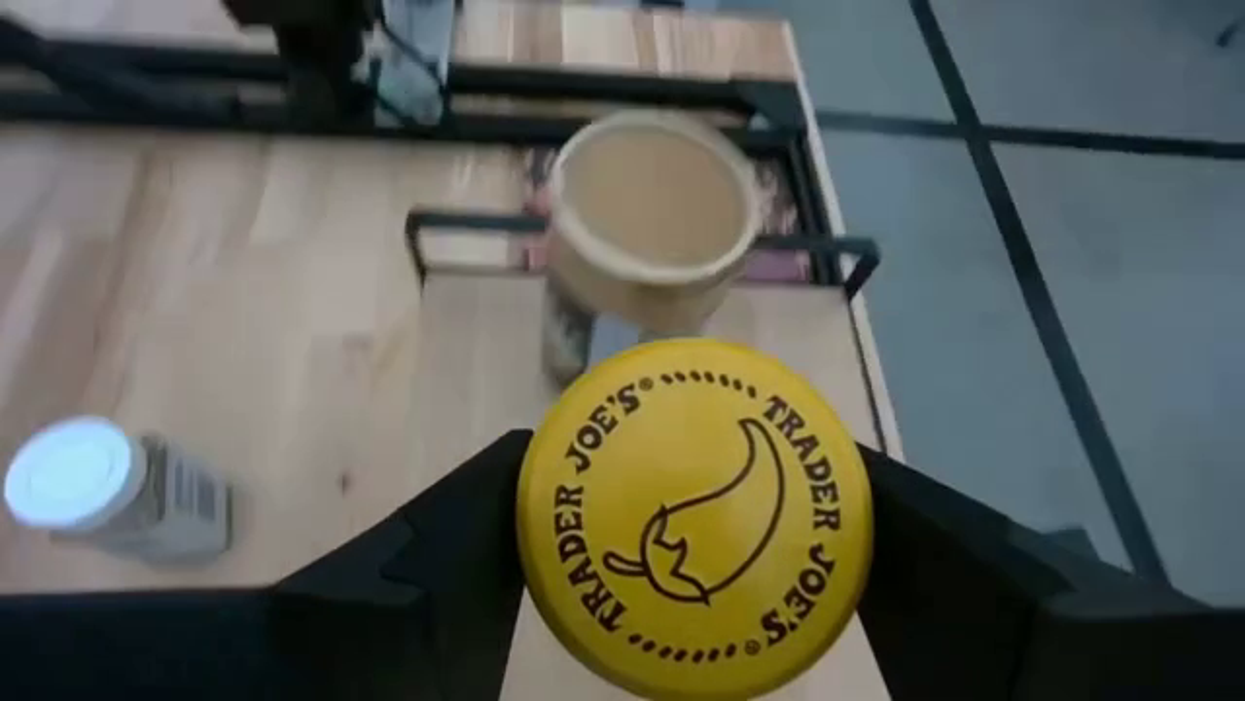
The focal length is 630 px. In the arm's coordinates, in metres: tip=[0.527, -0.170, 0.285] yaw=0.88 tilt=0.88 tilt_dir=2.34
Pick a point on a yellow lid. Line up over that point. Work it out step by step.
Yellow lid: pixel (697, 516)
Going straight down, the gripper lands at: (686, 463)
Offset right in the picture ~ -0.004 m
Offset up in the picture ~ -0.015 m
Picture right, in the arm's axes = (cos(yaw), sin(yaw)) = (cos(0.88), sin(0.88)) = (0.637, 0.771)
Picture up, in the arm's axes = (-sin(yaw), cos(yaw)) = (-0.771, 0.637)
Move = offset right * picture right + offset up * picture up = -0.004 * (0.637, 0.771) + (-0.015) * (-0.771, 0.637) = (0.009, -0.013) m
Target = tip + move = (0.527, -0.170) + (0.009, -0.013) = (0.536, -0.183) m
Distance to move = sqrt(0.009**2 + (-0.013)**2) = 0.016 m
Lined up already (within 0.02 m)? 0.016 < 0.02, so yes
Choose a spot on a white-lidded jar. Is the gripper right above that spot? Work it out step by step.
White-lidded jar: pixel (102, 485)
Going straight down, the gripper lands at: (686, 463)
Offset right in the picture ~ -0.206 m
Offset up in the picture ~ 0.042 m (measured in the arm's xy plane; from this camera angle, the point appears below the landing spot)
Picture right, in the arm's axes = (cos(yaw), sin(yaw)) = (cos(0.88), sin(0.88)) = (0.637, 0.771)
Picture up, in the arm's axes = (-sin(yaw), cos(yaw)) = (-0.771, 0.637)
Move = offset right * picture right + offset up * picture up = -0.206 * (0.637, 0.771) + 0.042 * (-0.771, 0.637) = (-0.164, -0.132) m
Target = tip + move = (0.527, -0.170) + (-0.164, -0.132) = (0.363, -0.302) m
Distance to move = sqrt((-0.164)**2 + (-0.132)**2) = 0.211 m
Lined up (within 0.02 m)? 0.211 >= 0.02, so no
